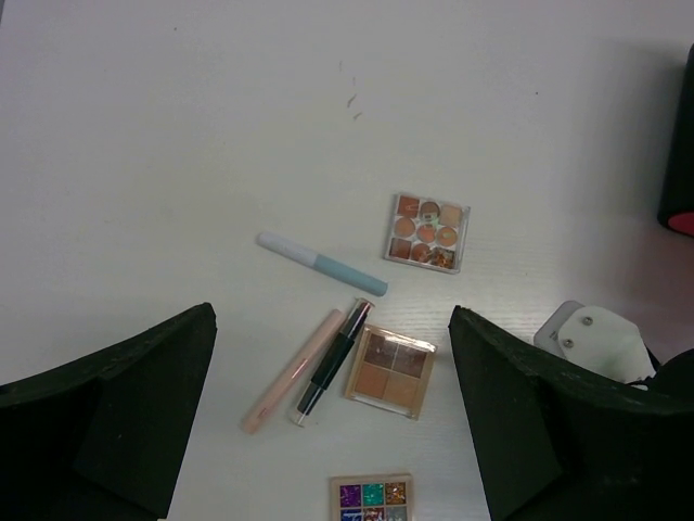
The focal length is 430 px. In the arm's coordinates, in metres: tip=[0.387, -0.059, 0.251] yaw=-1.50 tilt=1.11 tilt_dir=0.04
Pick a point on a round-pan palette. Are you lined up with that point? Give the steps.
Round-pan palette: pixel (427, 233)
Going straight down, the gripper lands at: (326, 343)
Offset right in the image ≈ 0.094 m
Offset up in the image ≈ 0.100 m
Image right, in the arm's axes = (cos(yaw), sin(yaw)) = (cos(-1.50), sin(-1.50)) = (0.071, -0.997)
Image up, in the arm's axes = (-sin(yaw), cos(yaw)) = (0.997, 0.071)
Move = offset right · image right + offset up · image up = 0.094 · (0.071, -0.997) + 0.100 · (0.997, 0.071) = (0.106, -0.087) m
New position = tip + move = (0.387, -0.059) + (0.106, -0.087) = (0.493, -0.146) m
Length of the move = √(0.106² + (-0.087)²) = 0.137 m
Lined up (within 0.02 m)? 0.137 ≥ 0.02, so no
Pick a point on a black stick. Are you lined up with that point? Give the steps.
Black stick: pixel (329, 363)
Going straight down, the gripper lands at: (326, 343)
Offset right in the image ≈ 0.003 m
Offset up in the image ≈ -0.017 m
Image right, in the arm's axes = (cos(yaw), sin(yaw)) = (cos(-1.50), sin(-1.50)) = (0.071, -0.997)
Image up, in the arm's axes = (-sin(yaw), cos(yaw)) = (0.997, 0.071)
Move = offset right · image right + offset up · image up = 0.003 · (0.071, -0.997) + (-0.017) · (0.997, 0.071) = (-0.017, -0.004) m
New position = tip + move = (0.387, -0.059) + (-0.017, -0.004) = (0.370, -0.063) m
Length of the move = √((-0.017)² + (-0.004)²) = 0.017 m
Lined up (within 0.02 m)? 0.017 < 0.02, so yes
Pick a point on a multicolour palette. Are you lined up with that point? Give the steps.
Multicolour palette: pixel (372, 496)
Going straight down, the gripper lands at: (326, 343)
Offset right in the image ≈ 0.040 m
Offset up in the image ≈ -0.129 m
Image right, in the arm's axes = (cos(yaw), sin(yaw)) = (cos(-1.50), sin(-1.50)) = (0.071, -0.997)
Image up, in the arm's axes = (-sin(yaw), cos(yaw)) = (0.997, 0.071)
Move = offset right · image right + offset up · image up = 0.040 · (0.071, -0.997) + (-0.129) · (0.997, 0.071) = (-0.126, -0.049) m
New position = tip + move = (0.387, -0.059) + (-0.126, -0.049) = (0.261, -0.108) m
Length of the move = √((-0.126)² + (-0.049)²) = 0.135 m
Lined up (within 0.02 m)? 0.135 ≥ 0.02, so no
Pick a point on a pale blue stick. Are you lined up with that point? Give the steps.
Pale blue stick: pixel (321, 264)
Going straight down, the gripper lands at: (326, 343)
Offset right in the image ≈ -0.004 m
Offset up in the image ≈ 0.069 m
Image right, in the arm's axes = (cos(yaw), sin(yaw)) = (cos(-1.50), sin(-1.50)) = (0.071, -0.997)
Image up, in the arm's axes = (-sin(yaw), cos(yaw)) = (0.997, 0.071)
Move = offset right · image right + offset up · image up = -0.004 · (0.071, -0.997) + 0.069 · (0.997, 0.071) = (0.069, 0.009) m
New position = tip + move = (0.387, -0.059) + (0.069, 0.009) = (0.456, -0.050) m
Length of the move = √(0.069² + 0.009²) = 0.070 m
Lined up (within 0.02 m)? 0.070 ≥ 0.02, so no
